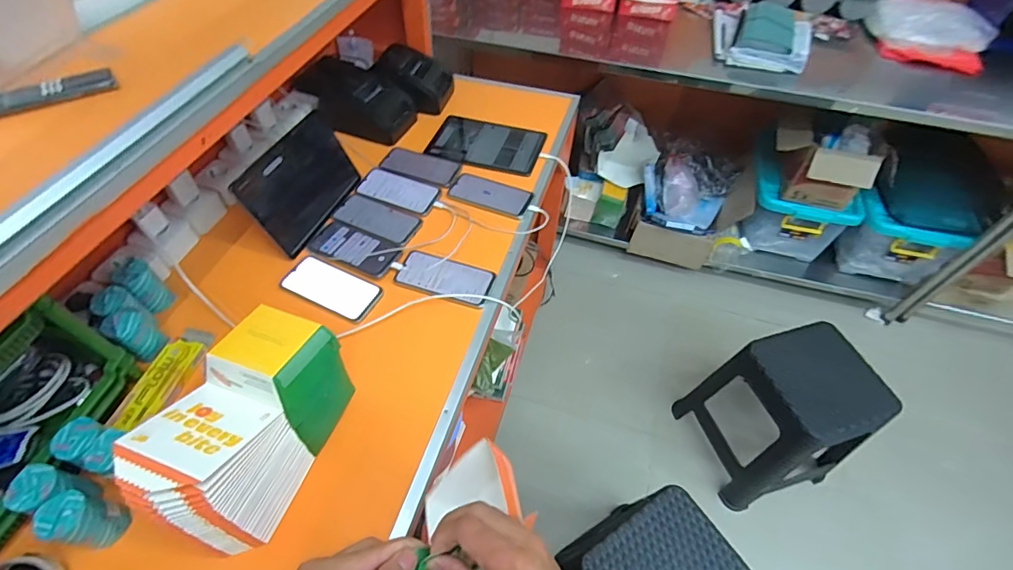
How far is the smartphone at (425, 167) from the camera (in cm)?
100.9
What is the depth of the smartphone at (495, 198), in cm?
95.0
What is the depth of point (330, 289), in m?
0.80
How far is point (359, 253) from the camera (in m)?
0.85
